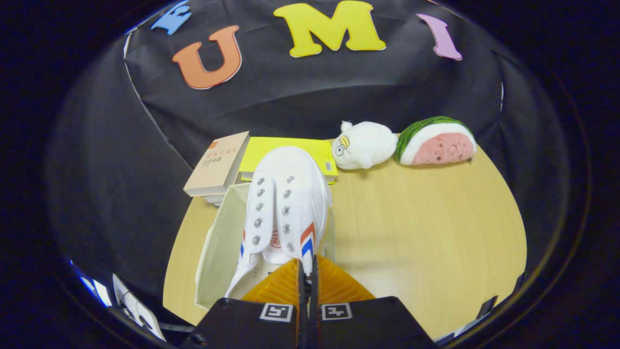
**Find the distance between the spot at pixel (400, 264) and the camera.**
roughly 27.0 centimetres

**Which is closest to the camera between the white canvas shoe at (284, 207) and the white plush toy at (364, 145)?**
the white canvas shoe

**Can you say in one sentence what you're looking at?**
A white lace-less shoe sits in front of my gripper on a light wooden table, with books, a white plush toy and a watermelon-slice plush behind it.

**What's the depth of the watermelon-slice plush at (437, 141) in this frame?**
roughly 38.5 centimetres

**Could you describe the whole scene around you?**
I see a light wooden table with a white shoe and a pale open box near my gripper, and behind them a tan book, a yellow book-like item, a white plush toy and a watermelon-slice plush. Dark fabric hangs behind the table, with big colourful letters on it, including an orange U, a yellow M and a pink I. The view is round and dark at the edges, with my gripper's orange fingertips at the bottom.

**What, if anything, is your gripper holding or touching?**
Apparently a white shoe

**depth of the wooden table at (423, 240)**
roughly 29.6 centimetres

